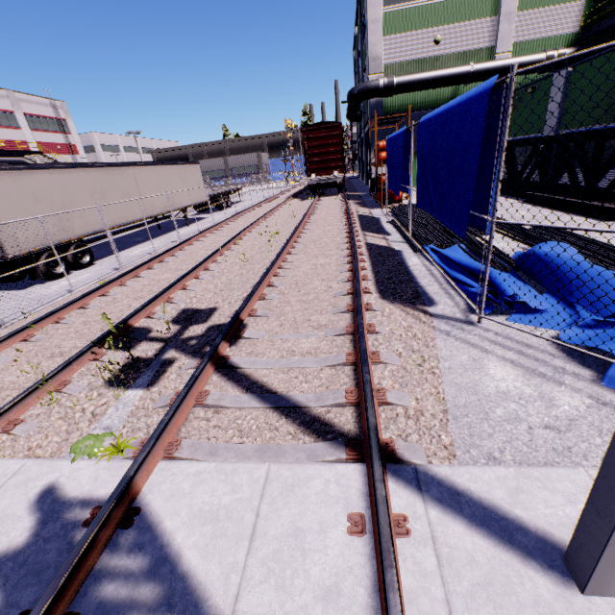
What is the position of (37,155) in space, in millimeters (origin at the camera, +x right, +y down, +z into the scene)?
(-35693, -20169, 40719)

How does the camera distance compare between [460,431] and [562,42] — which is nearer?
[460,431]

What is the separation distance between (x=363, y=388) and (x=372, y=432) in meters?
0.61

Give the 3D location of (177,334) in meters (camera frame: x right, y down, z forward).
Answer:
(-2.34, 0.49, 5.53)

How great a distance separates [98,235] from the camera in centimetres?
1841

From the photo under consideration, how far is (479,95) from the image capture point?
3.99m

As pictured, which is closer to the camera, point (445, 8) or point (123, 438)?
point (123, 438)

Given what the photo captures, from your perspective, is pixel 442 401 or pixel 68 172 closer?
pixel 442 401

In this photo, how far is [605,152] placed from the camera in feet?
40.2

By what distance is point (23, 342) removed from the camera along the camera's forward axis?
5.70m

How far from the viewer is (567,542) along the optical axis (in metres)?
1.96

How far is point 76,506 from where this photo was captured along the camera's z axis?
2576mm

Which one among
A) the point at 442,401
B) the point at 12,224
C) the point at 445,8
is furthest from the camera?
the point at 445,8

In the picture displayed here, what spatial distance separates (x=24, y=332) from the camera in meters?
5.86

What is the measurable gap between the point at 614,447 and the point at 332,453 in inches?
76.2

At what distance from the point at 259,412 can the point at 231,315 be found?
2.59 metres

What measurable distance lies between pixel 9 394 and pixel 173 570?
154 inches

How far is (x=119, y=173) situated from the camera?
14.9 m

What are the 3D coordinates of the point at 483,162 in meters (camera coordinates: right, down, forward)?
(2.58, -2.12, 4.50)

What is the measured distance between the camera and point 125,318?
562 cm

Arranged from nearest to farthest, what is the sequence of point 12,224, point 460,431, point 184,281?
point 460,431, point 184,281, point 12,224

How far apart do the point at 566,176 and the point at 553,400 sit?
16.2m

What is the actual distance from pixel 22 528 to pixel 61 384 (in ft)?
7.07
